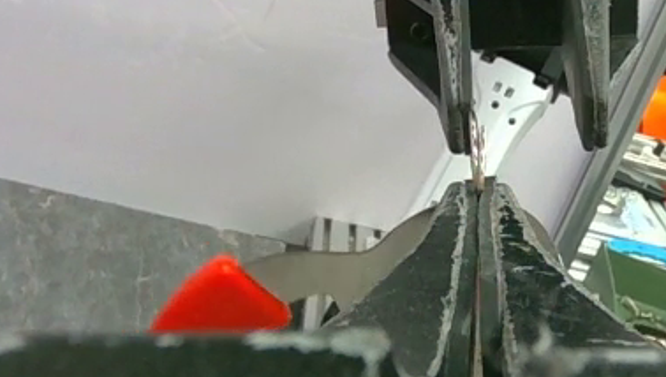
<question>Camera-to-spot at column 490, row 330 range?
Options: 0.132 meters | 0.081 meters | 0.050 meters</question>
<answer>0.081 meters</answer>
<question>How far would I have to move to get from the spot at column 258, row 219 to the spot at column 231, row 161 in a straight line?
Options: 0.026 meters | 0.073 meters | 0.121 meters | 0.044 meters</question>
<answer>0.073 meters</answer>
<question>What distance separates the spot at column 212, row 228 from the spot at column 32, row 228?
Options: 0.165 meters | 0.261 meters</question>
<answer>0.165 meters</answer>
<question>Tell me the distance from the viewpoint to the spot at column 152, row 64.
Options: 0.455 meters | 0.818 meters</question>
<answer>0.818 meters</answer>
<question>Estimate depth: the spot at column 258, row 219.
Options: 0.891 meters | 0.596 meters</question>
<answer>0.891 meters</answer>
<question>Let me know whether the spot at column 212, row 228 is farther from the camera than 0.41 meters.
Options: Yes | No</question>
<answer>Yes</answer>
<question>How far does the spot at column 32, row 228 lie from the point of view of this shot?
Options: 0.364 meters | 0.171 meters | 0.776 meters | 0.080 meters</question>
<answer>0.776 meters</answer>
